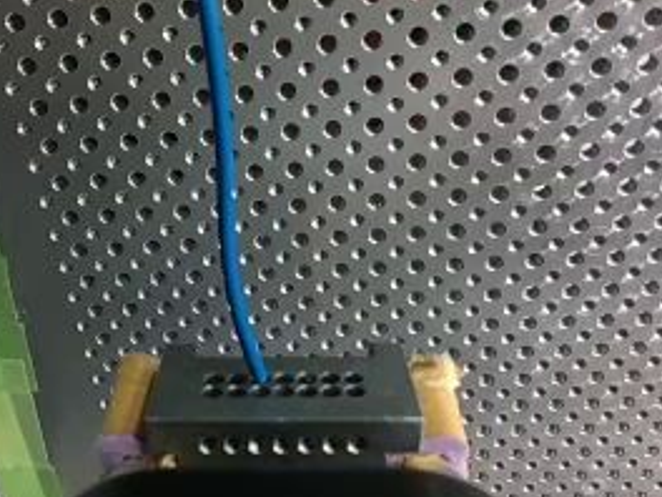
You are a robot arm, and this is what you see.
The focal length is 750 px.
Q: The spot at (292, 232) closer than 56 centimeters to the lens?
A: Yes
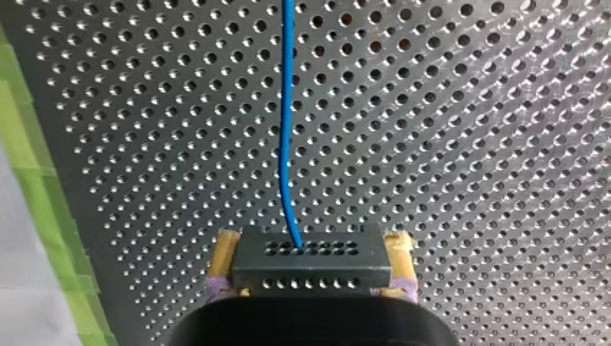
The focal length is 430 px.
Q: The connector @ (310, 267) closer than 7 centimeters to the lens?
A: No
